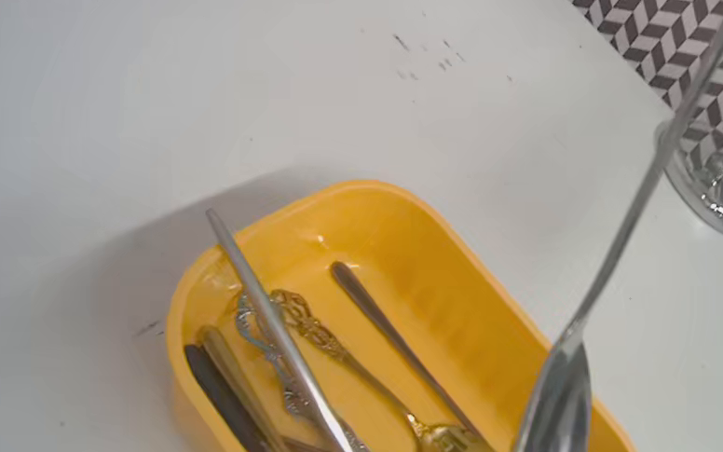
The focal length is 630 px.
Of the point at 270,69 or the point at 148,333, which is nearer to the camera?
the point at 148,333

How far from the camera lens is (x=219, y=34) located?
0.499 metres

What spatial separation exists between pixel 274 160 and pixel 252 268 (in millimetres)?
106

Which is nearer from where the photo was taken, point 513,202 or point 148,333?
point 148,333

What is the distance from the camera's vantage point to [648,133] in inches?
26.18

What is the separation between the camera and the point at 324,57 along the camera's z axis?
0.529 metres

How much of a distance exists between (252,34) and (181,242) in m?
0.194

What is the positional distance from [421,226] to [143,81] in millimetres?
213

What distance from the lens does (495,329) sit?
0.375 metres

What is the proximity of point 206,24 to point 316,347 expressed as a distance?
10.23 inches

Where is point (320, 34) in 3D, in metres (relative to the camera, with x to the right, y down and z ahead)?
(-0.030, -0.156, 0.544)

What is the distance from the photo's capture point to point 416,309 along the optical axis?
1.341ft

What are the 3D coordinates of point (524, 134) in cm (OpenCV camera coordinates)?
(15.8, -8.0, 57.2)

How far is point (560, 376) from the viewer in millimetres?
97

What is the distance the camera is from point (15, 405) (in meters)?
0.323

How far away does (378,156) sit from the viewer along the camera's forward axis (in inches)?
19.17

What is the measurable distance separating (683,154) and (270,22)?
44.1 cm

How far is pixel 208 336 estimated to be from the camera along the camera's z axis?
13.62 inches

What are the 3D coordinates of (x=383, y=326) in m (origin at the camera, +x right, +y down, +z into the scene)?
(0.018, 0.057, 0.396)

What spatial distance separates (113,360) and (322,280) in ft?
0.389

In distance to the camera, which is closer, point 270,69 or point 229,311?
point 229,311
